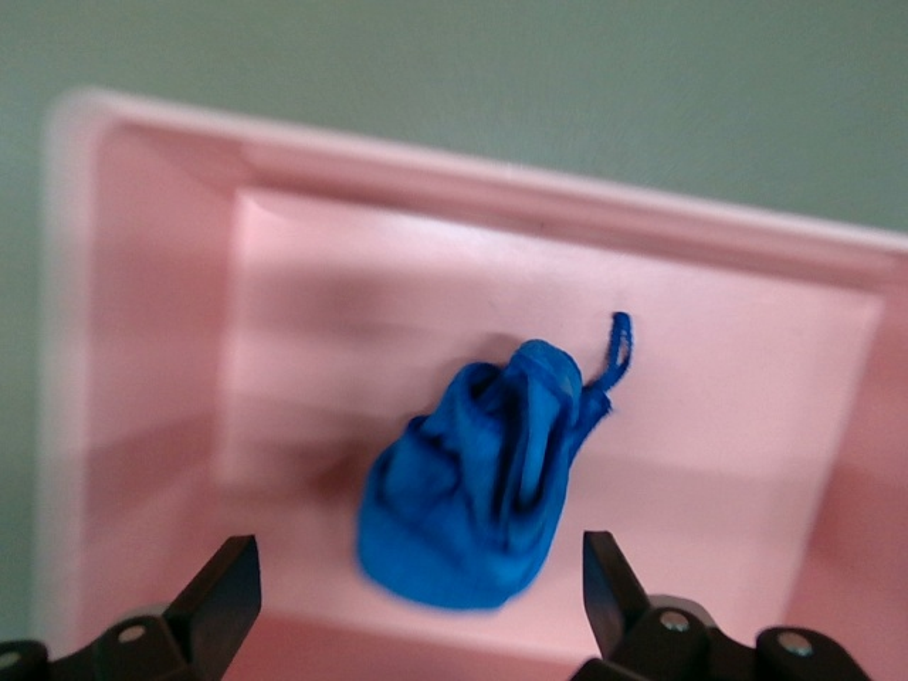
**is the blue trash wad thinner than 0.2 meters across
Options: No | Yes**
Yes

